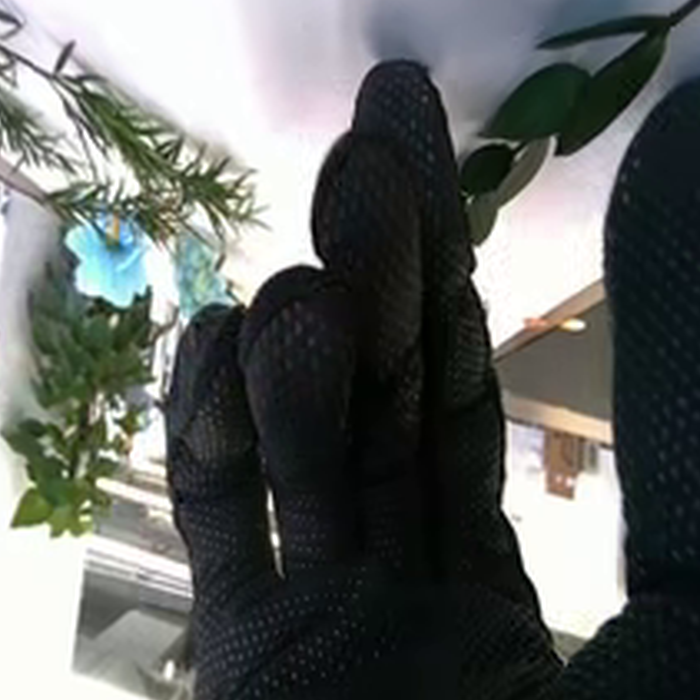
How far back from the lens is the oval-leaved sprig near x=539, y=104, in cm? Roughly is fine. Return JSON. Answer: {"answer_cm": 10}
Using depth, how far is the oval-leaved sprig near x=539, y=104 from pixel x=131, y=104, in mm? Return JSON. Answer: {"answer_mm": 151}
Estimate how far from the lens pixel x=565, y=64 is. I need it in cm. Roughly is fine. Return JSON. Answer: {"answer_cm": 9}
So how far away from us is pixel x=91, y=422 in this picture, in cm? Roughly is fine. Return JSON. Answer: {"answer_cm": 274}
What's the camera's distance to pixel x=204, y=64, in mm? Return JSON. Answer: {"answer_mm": 123}
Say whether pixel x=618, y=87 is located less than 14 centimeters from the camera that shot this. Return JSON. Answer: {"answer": true}
